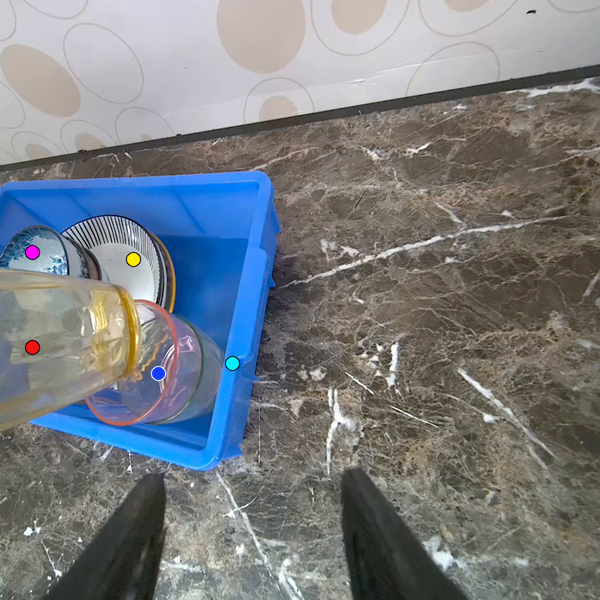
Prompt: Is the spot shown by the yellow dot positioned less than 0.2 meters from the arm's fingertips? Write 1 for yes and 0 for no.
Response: 0

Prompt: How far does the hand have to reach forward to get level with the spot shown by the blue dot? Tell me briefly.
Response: Around 0.116 meters to go.

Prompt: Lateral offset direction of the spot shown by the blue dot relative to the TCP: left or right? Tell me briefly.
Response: The spot shown by the blue dot? left.

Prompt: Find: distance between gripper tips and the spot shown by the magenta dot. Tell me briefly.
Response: Estimated at 0.358 meters.

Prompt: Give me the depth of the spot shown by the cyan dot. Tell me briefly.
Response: 0.258 meters from the camera.

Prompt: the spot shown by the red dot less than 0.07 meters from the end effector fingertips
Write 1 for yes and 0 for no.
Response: 0

